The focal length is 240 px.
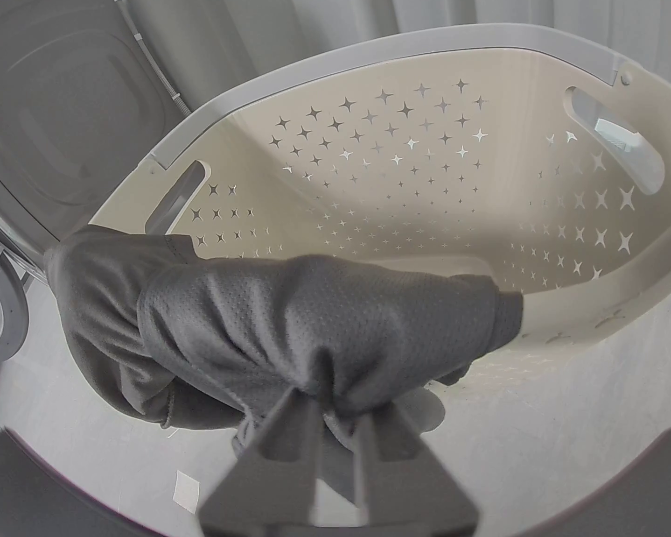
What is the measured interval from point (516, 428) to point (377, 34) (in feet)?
2.382

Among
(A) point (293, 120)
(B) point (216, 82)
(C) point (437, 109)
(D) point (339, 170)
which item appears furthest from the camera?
(B) point (216, 82)

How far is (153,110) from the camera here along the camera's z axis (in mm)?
328

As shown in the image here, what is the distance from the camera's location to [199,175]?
0.235 metres

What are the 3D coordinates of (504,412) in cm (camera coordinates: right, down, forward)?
(22.6, 20.0, 26.5)

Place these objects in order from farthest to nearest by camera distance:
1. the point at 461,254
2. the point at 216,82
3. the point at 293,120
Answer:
the point at 216,82 → the point at 461,254 → the point at 293,120

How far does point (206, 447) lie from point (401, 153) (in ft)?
1.859

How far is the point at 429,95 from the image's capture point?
0.656 ft

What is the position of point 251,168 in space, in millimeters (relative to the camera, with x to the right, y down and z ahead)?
(-109, -127, 286)

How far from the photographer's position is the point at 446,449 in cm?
26.8

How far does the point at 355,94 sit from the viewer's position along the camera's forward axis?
21.4cm

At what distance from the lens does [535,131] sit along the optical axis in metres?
0.172

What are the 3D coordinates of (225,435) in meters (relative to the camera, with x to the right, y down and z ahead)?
(-0.190, 0.300, 0.363)

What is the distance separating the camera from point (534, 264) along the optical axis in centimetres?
23.8

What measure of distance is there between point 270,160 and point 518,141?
0.977ft

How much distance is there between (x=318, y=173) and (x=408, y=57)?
0.596ft

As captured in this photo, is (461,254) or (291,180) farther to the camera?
(461,254)

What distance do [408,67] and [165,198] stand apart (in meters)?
0.271

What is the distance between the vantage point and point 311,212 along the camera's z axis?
37.4cm

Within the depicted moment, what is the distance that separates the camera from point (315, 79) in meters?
0.207

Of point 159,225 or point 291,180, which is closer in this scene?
point 159,225

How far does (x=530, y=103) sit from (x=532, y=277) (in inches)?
7.71

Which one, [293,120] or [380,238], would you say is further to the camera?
[380,238]
